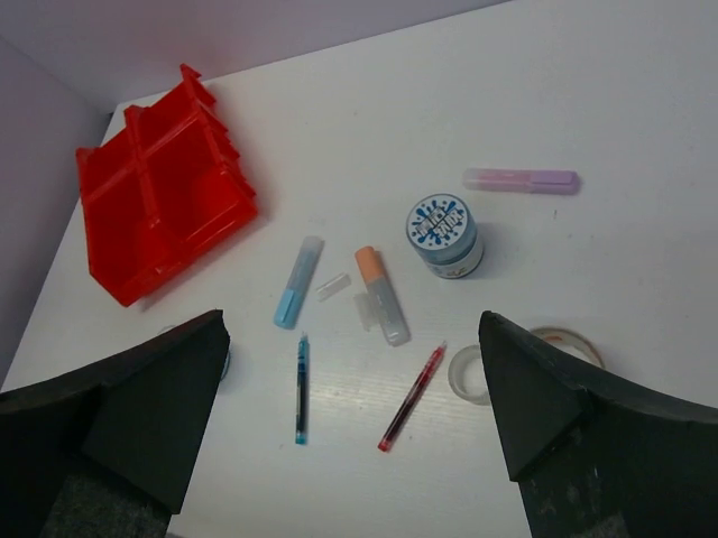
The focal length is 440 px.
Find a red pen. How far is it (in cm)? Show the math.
Position in the image: (393, 432)
Endpoints: (382, 449), (445, 341)
Size in the image = √((445 - 382)² + (449 - 341)²) = 125 px
Real size ≈ 12.2 cm
Distance from the camera = focal length · real size / size in the image = 440 · 12.2 / 125 = 42.9 cm
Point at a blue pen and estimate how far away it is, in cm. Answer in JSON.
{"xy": [303, 358], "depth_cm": 50.1}
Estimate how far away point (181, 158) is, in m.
0.663
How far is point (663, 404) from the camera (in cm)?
7.3
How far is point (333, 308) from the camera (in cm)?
51.1
